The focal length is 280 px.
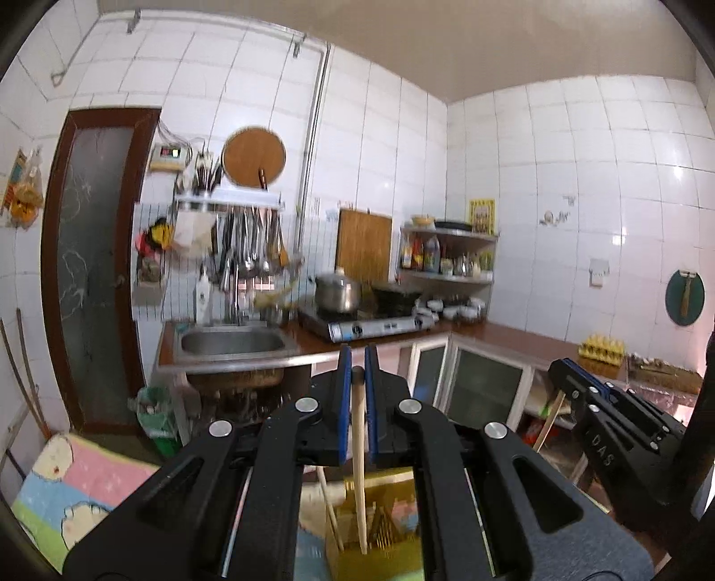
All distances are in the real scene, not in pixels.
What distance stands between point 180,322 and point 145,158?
0.87 m

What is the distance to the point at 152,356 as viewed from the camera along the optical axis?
3.755 feet

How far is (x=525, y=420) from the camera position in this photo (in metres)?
1.23

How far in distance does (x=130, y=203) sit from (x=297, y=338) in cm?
110.7

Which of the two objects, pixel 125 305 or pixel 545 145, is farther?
pixel 545 145

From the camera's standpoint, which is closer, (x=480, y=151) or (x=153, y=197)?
(x=153, y=197)

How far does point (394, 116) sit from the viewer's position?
1.85 m

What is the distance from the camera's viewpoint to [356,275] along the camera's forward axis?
181.0 centimetres

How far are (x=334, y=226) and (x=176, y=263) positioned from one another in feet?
3.15

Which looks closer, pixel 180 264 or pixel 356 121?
pixel 180 264

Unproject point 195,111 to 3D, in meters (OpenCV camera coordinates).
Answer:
(-0.878, -0.937, 1.080)

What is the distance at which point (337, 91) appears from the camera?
1540mm

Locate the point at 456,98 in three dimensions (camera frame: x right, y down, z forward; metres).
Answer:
(0.922, -1.731, 2.033)

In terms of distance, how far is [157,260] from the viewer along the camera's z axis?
1.04 meters

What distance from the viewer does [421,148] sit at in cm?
205.2

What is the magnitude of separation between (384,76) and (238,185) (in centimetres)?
147.5

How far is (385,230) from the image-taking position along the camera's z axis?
1912 mm
